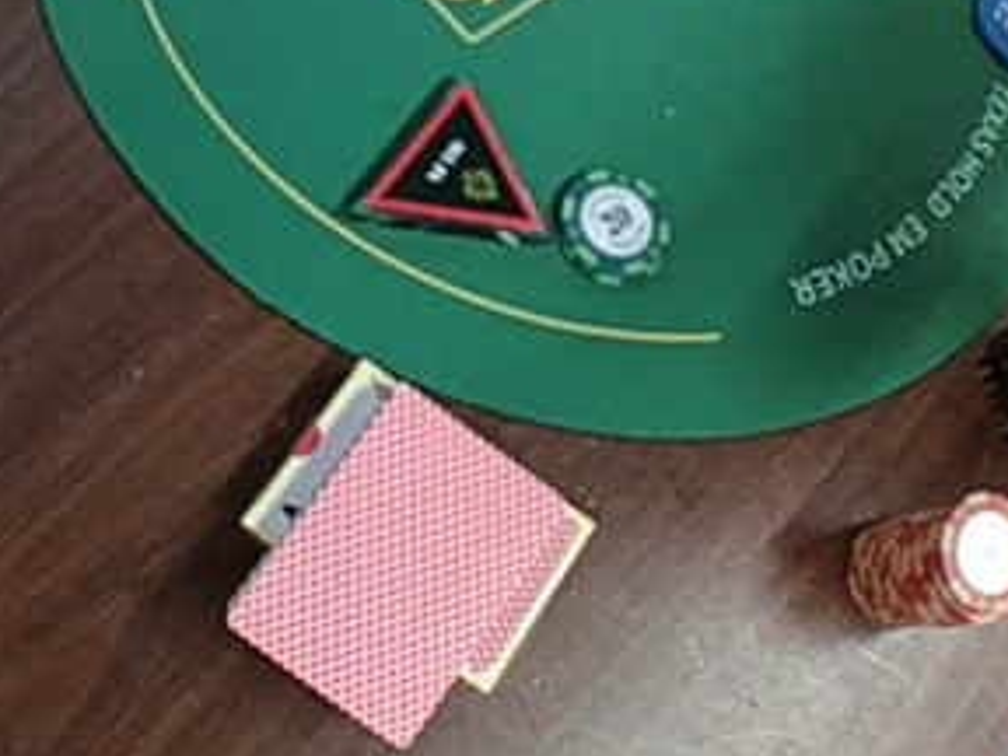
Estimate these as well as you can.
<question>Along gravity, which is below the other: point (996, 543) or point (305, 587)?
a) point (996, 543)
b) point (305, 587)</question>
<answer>b)</answer>
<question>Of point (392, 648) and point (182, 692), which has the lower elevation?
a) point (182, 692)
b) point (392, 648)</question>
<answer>a)</answer>
